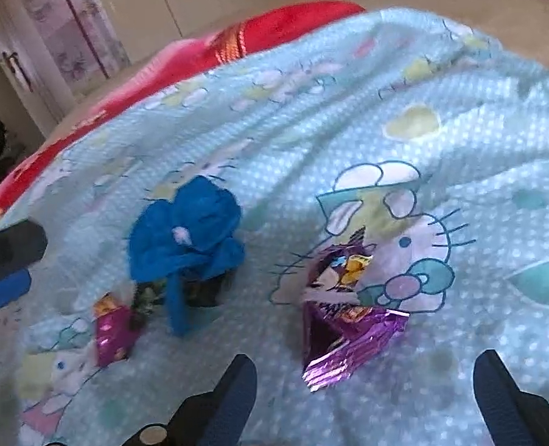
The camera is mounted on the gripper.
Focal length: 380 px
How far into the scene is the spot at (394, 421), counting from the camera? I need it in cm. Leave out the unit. 12.0
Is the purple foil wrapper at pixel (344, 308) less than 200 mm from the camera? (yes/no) Yes
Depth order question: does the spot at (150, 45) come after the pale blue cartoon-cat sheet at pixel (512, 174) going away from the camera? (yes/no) Yes
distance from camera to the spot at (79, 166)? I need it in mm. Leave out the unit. 475
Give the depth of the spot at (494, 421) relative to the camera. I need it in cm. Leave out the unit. 7.7
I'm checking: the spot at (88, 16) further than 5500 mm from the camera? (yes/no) No
